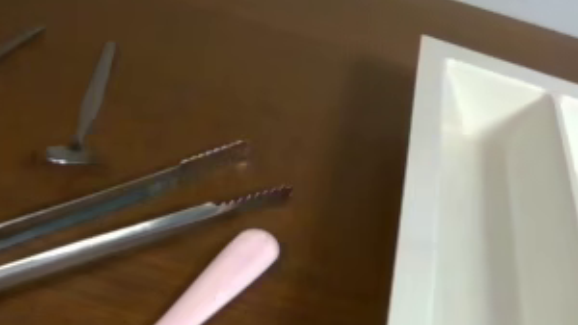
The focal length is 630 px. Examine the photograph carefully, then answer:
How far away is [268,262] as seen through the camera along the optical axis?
0.300 meters

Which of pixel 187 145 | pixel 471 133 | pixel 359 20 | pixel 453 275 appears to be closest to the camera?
pixel 453 275

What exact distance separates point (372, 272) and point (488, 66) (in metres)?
0.162

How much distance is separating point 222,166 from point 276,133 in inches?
1.87

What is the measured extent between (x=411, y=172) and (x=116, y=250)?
0.463 ft

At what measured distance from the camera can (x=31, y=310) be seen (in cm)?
26.3

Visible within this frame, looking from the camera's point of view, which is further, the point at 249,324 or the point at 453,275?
the point at 453,275

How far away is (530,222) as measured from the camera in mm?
335

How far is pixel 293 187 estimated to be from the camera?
349mm

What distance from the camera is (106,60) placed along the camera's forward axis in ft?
1.320

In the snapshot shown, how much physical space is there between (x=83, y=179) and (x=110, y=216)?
29mm

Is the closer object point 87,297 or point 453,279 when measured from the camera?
point 87,297

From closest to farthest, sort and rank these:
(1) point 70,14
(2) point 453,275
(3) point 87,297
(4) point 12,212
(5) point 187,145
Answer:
(3) point 87,297 → (4) point 12,212 → (2) point 453,275 → (5) point 187,145 → (1) point 70,14

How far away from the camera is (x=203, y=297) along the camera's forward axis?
276 mm

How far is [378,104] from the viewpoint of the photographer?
429 millimetres

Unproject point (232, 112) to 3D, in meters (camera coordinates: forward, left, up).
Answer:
(0.388, 0.034, 0.030)

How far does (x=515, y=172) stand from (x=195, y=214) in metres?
0.200

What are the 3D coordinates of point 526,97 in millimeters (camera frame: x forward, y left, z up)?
(387, -151, 42)

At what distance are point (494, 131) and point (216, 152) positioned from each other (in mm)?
182

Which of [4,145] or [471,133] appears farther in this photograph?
[471,133]

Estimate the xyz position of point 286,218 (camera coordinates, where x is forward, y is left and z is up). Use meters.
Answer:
(0.330, 0.001, -0.029)

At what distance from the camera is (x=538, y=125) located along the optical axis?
37.4cm

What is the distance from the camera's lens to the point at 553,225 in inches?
11.98
